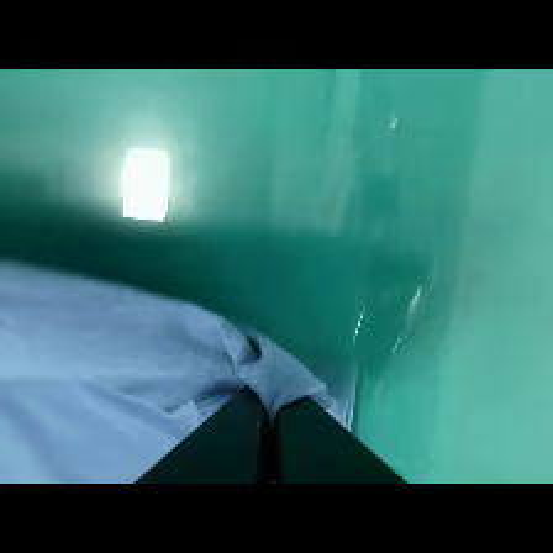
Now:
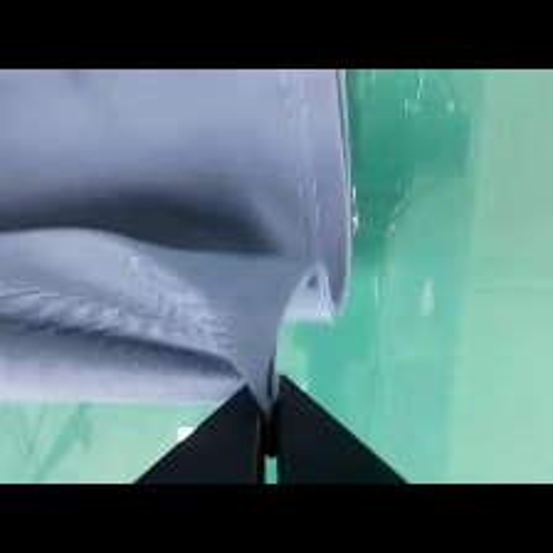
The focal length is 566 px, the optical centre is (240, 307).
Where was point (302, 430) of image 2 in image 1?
on the gripper
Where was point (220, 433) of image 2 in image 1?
on the gripper
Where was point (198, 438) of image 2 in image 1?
on the gripper
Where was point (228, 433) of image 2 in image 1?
on the gripper
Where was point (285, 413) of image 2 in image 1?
on the gripper
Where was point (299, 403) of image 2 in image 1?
on the gripper
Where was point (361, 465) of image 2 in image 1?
on the gripper
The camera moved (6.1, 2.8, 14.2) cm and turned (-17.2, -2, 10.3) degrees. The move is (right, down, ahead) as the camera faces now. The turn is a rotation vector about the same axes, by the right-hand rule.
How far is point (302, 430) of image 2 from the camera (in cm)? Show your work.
Match in image 1: it moves with the camera, so can't triangulate
Estimated depth ≈ 12.7 cm
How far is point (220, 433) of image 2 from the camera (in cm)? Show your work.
Match in image 1: it moves with the camera, so can't triangulate
Estimated depth ≈ 12.4 cm
